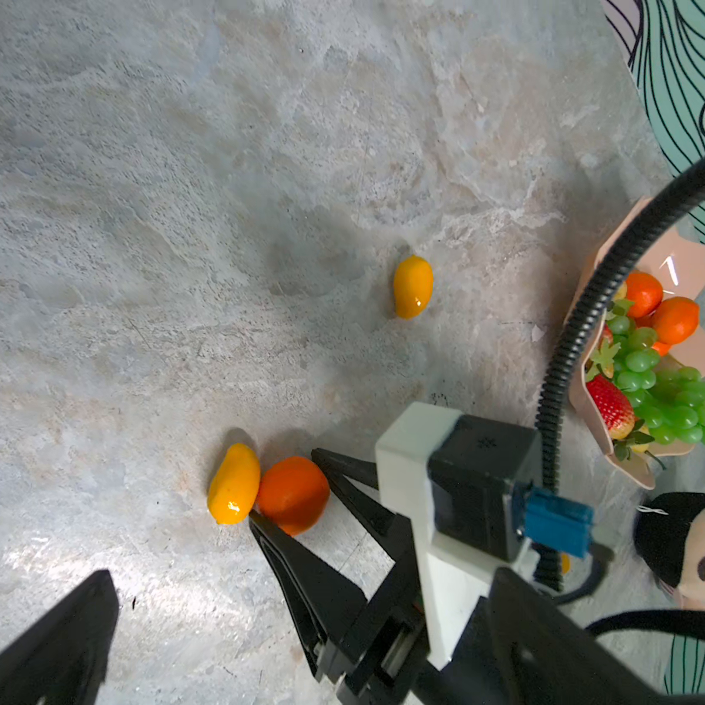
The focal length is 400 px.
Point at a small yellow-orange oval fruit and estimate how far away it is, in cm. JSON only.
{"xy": [231, 497], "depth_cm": 20.8}
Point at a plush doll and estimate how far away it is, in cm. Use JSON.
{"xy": [690, 532], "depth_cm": 45.1}
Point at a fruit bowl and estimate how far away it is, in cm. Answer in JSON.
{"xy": [678, 260], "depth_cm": 40.3}
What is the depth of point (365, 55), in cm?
25.9
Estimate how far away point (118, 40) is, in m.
0.189
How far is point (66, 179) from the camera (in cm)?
18.2
